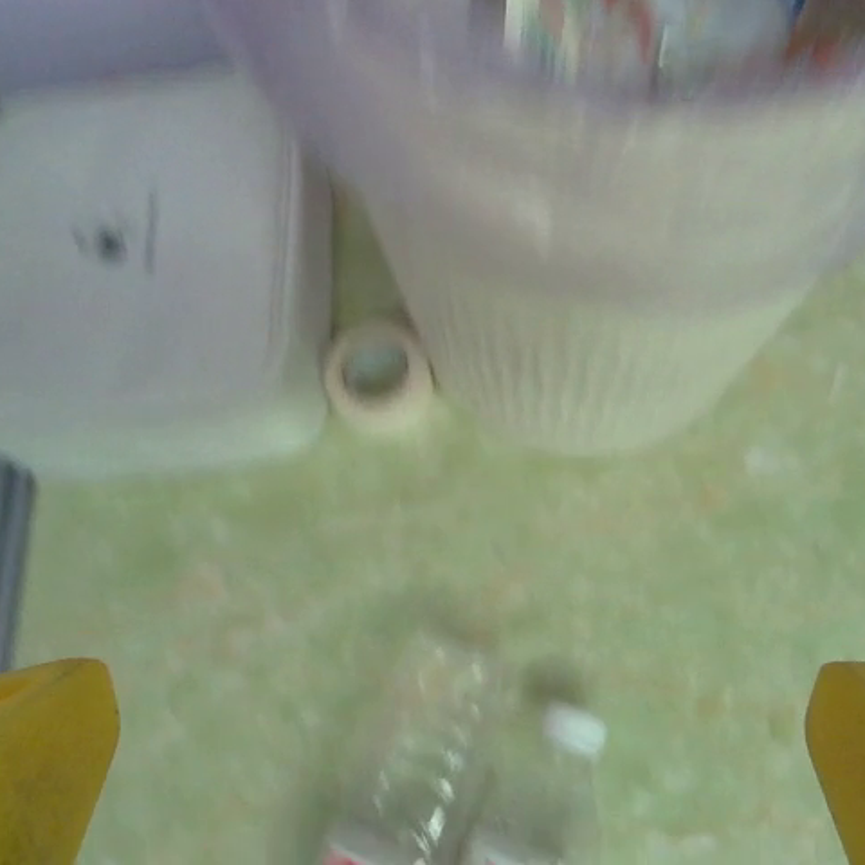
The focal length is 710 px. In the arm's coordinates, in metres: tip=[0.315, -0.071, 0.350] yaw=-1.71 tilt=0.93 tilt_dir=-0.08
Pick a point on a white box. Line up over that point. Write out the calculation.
White box: pixel (110, 273)
Going straight down, the gripper lands at: (507, 725)
Offset right in the image: about -0.232 m
Offset up in the image: about 0.245 m
Image right, in the arm's axes = (cos(yaw), sin(yaw)) = (cos(-1.71), sin(-1.71)) = (-0.139, -0.990)
Image up, in the arm's axes = (-sin(yaw), cos(yaw)) = (0.990, -0.139)
Move = offset right * image right + offset up * image up = -0.232 * (-0.139, -0.990) + 0.245 * (0.990, -0.139) = (0.275, 0.196) m
Target = tip + move = (0.315, -0.071) + (0.275, 0.196) = (0.590, 0.125) m
Distance to move = sqrt(0.275^2 + 0.196^2) = 0.338 m
Lined up to begin with (within 0.02 m)? 0.338 >= 0.02, so no
